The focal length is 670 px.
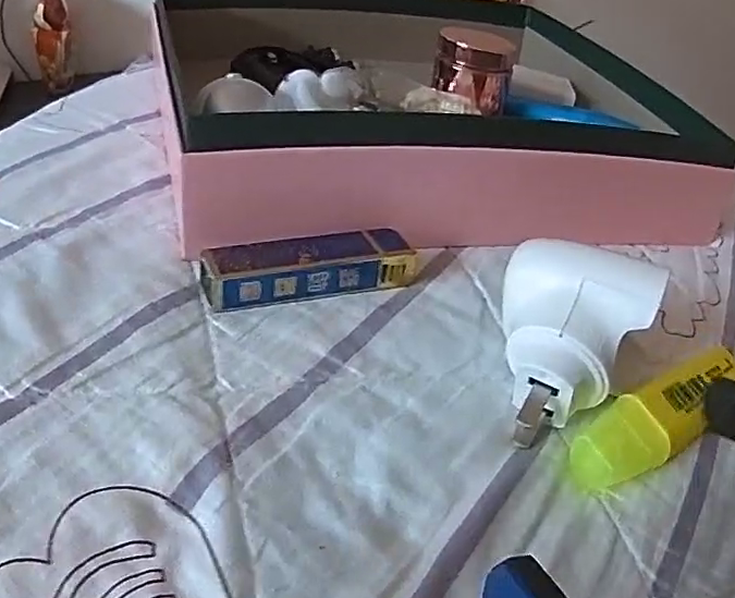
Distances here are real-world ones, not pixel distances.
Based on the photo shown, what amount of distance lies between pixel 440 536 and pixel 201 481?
0.066 meters

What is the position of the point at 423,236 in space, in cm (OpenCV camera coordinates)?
(2.4, -2.6, 28.0)

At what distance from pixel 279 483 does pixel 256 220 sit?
0.111 metres

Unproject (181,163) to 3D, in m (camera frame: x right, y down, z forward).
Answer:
(-0.064, -0.049, 0.229)

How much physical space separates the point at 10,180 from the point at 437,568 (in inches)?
9.95

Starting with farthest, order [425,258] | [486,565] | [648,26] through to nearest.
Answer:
[648,26]
[425,258]
[486,565]

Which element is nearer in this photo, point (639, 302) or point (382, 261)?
point (639, 302)

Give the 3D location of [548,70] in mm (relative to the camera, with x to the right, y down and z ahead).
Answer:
(140, -168, 466)

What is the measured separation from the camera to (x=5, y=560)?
138 mm

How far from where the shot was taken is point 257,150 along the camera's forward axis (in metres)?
0.234

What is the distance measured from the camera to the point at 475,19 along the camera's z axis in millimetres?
470

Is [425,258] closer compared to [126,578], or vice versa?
[126,578]

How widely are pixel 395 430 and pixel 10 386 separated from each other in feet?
0.390

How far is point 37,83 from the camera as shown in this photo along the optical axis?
3.847 ft

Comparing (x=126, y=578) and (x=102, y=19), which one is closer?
(x=126, y=578)

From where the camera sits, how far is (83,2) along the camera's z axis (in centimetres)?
116.3

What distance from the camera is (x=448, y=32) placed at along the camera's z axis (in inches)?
14.32

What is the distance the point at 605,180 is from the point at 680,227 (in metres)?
0.066

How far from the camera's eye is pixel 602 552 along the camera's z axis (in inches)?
6.83

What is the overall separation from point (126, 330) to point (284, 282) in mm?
58

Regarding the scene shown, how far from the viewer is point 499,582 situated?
10.6 centimetres

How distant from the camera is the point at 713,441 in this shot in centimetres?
21.9

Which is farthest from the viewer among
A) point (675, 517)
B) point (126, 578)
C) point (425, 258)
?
point (425, 258)
